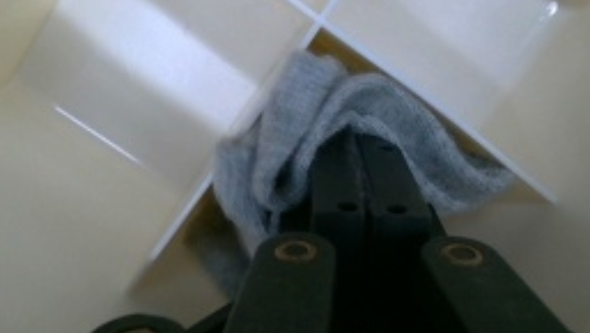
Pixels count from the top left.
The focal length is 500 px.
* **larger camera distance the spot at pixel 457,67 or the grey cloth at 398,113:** the spot at pixel 457,67
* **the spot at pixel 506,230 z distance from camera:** 10.3 centimetres
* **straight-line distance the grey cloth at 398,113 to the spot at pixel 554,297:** 4.2 centimetres
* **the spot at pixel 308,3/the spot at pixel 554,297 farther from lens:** the spot at pixel 308,3
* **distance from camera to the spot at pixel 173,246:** 12.4 centimetres
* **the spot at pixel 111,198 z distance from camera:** 12.6 centimetres
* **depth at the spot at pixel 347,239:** 7.7 centimetres
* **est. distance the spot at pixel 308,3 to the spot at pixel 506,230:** 7.4 centimetres
